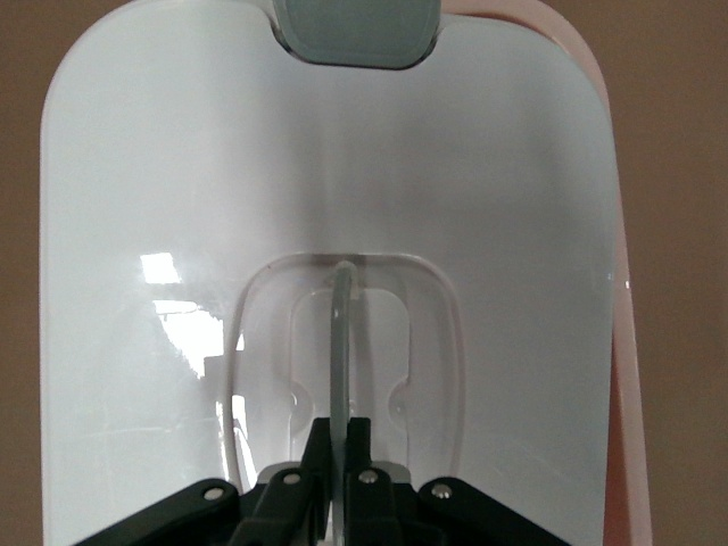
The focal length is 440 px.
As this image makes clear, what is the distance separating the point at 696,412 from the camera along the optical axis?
1.247 feet

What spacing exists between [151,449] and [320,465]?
4.47 inches

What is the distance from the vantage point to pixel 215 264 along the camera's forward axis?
0.683 feet

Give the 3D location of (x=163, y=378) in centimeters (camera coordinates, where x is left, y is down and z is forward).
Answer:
(9.5, 4.7, 20.5)

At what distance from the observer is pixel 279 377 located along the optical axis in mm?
210

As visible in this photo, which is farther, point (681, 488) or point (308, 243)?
point (681, 488)

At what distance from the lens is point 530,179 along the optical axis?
22.0cm

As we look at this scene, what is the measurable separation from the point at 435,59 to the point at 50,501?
10.26 inches

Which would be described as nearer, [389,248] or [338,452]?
[338,452]

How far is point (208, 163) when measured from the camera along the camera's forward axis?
20.5cm

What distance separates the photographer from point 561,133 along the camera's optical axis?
219 mm

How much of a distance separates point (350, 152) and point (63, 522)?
0.206 m

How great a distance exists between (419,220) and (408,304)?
0.042 metres

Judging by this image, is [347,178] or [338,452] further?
[347,178]

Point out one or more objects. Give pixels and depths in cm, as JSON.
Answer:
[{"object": "lid", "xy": [172, 228], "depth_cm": 20.4}]

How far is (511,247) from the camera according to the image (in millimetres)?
222

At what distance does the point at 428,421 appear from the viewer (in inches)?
8.63

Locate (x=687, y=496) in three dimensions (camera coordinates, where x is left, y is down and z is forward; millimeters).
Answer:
(-279, 191, 382)
